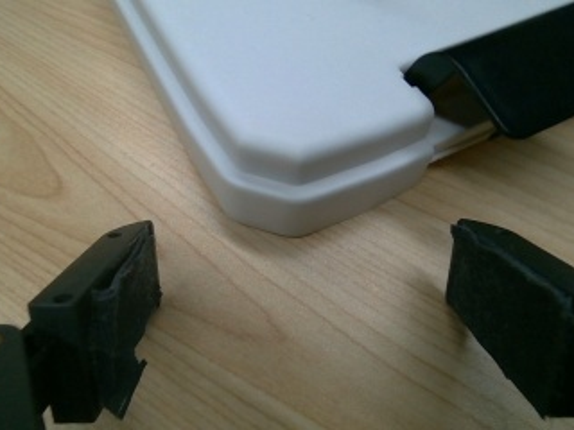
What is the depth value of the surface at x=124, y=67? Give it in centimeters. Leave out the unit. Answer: 14.5
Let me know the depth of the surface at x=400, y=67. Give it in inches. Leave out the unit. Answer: 4.3
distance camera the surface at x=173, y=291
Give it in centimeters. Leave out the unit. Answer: 10.4
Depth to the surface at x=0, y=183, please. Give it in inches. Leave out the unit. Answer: 4.6
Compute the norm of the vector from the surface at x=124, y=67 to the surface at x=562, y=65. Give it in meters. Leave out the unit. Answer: 0.138
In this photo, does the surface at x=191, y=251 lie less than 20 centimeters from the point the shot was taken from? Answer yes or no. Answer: Yes
